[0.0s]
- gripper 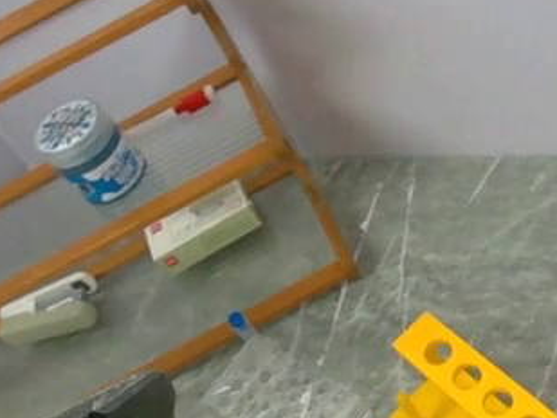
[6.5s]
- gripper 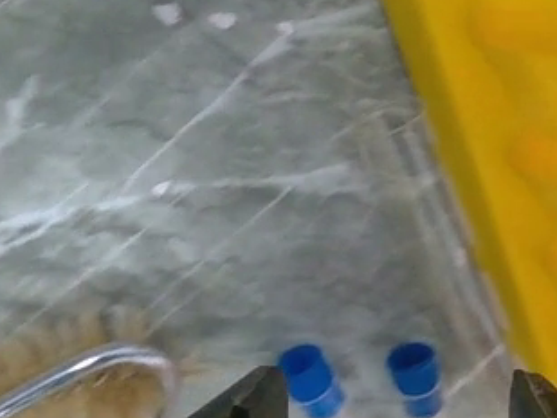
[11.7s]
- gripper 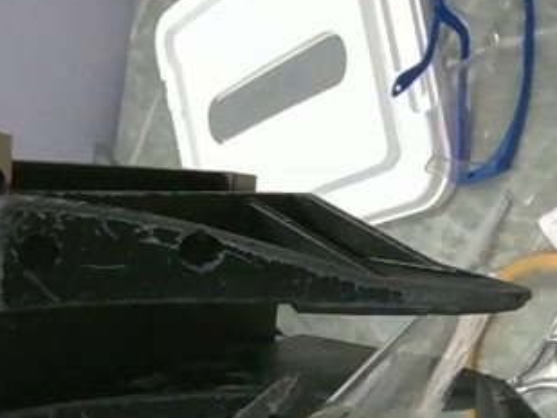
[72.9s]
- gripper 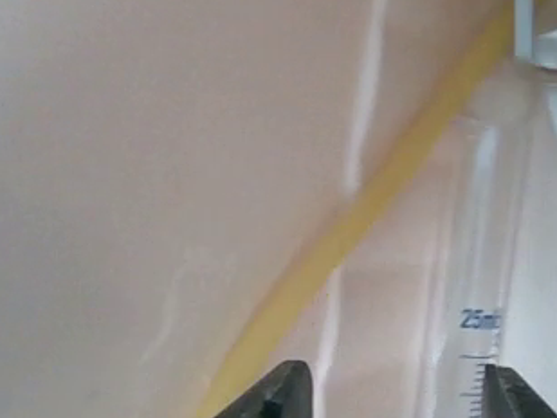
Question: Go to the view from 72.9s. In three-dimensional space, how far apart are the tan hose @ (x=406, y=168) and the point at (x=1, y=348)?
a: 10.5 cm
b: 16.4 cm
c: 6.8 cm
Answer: a

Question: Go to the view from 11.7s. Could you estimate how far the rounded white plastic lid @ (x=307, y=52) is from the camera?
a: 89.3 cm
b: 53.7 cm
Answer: b

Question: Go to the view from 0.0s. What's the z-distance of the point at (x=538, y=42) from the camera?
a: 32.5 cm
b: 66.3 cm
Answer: b

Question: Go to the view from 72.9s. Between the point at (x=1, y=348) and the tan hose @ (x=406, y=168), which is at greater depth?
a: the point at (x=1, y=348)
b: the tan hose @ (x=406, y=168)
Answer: b

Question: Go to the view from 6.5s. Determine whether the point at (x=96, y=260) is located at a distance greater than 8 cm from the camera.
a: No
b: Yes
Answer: b

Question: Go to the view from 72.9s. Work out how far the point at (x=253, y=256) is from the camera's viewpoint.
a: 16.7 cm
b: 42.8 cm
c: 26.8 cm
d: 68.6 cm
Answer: a

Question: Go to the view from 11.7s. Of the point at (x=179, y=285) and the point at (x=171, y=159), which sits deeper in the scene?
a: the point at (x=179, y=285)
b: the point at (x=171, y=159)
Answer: b

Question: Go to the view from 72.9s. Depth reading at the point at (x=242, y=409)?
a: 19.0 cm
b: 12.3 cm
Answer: b

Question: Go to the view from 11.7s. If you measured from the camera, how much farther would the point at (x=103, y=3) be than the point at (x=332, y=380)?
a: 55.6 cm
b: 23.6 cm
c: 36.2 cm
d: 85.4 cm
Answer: a

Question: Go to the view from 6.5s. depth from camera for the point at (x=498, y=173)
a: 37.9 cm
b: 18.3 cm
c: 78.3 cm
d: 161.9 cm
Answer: b

